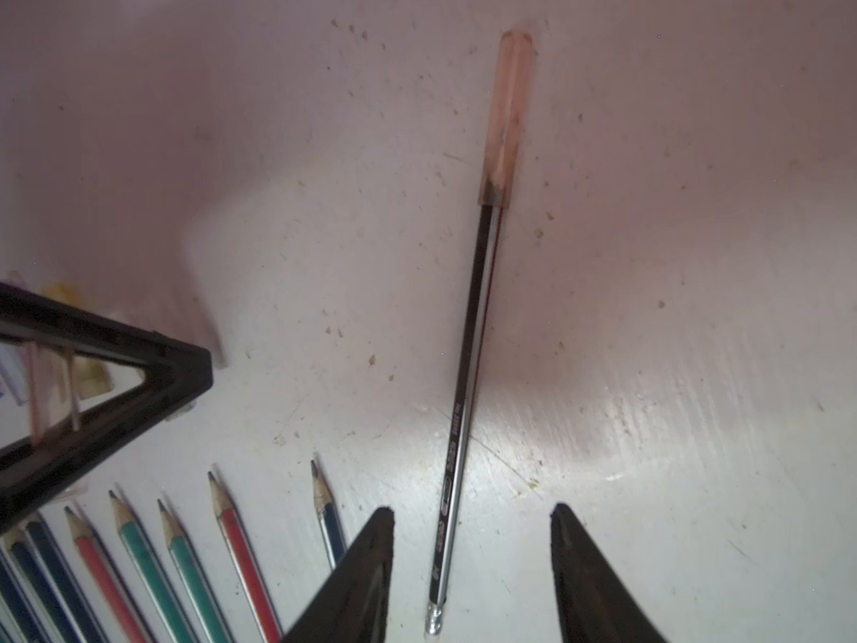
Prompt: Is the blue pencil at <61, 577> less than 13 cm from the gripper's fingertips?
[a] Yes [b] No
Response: [b] No

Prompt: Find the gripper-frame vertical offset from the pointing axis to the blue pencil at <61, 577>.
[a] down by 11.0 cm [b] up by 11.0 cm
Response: [a] down by 11.0 cm

